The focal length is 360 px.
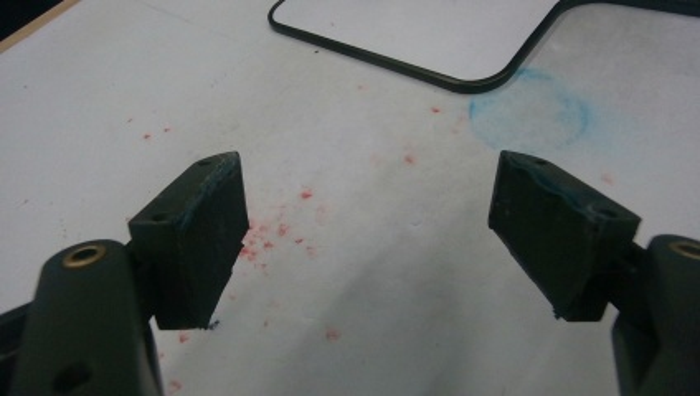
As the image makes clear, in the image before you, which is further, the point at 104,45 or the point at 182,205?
the point at 104,45

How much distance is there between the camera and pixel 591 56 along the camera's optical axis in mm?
154

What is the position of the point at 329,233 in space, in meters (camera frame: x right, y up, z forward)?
(-0.008, -0.013, 0.138)

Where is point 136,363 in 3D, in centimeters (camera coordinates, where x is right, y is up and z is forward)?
(-3.0, -2.3, 5.0)

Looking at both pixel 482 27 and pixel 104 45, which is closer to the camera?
pixel 482 27

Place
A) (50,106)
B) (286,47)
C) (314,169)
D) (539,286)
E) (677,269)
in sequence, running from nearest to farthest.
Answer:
(677,269) → (539,286) → (314,169) → (286,47) → (50,106)

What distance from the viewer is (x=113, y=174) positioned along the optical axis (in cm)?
18.6

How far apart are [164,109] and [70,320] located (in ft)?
0.582

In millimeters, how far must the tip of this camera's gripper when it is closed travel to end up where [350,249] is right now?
35

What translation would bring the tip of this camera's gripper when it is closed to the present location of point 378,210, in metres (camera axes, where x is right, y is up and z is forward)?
(0.006, -0.009, 0.031)

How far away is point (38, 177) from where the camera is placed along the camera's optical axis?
0.199 m

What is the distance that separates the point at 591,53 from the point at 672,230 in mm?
86

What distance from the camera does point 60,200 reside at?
0.606 feet

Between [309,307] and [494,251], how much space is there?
0.215ft

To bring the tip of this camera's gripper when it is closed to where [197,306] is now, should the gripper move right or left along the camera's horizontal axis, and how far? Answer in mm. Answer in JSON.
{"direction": "left", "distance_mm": 39}

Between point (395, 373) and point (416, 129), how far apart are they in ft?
0.317

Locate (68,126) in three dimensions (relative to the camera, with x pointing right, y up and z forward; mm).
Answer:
(-175, 45, 221)

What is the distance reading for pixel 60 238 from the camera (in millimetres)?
169

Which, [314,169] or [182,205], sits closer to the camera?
[182,205]

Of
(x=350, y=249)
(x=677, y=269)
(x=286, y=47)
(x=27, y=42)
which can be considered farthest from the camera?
(x=27, y=42)

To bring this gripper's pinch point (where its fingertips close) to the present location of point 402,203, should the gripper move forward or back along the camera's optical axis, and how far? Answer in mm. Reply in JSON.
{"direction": "forward", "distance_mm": 30}

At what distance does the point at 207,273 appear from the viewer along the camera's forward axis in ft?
0.277

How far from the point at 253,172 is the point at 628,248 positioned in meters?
0.138

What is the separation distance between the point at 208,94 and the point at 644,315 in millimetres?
209

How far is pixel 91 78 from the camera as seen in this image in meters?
0.246

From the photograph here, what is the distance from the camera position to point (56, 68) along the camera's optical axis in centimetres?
26.6

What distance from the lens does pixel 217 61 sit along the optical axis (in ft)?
0.722
